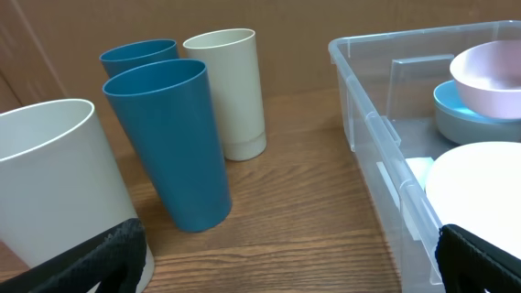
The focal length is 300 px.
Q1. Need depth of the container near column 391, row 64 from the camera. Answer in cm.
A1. 43.6

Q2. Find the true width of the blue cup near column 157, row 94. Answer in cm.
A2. 7.4

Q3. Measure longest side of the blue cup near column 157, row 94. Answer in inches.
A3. 7.0

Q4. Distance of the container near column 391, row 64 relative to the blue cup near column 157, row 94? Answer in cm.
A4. 33.0

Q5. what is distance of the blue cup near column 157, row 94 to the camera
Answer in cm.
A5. 23.0

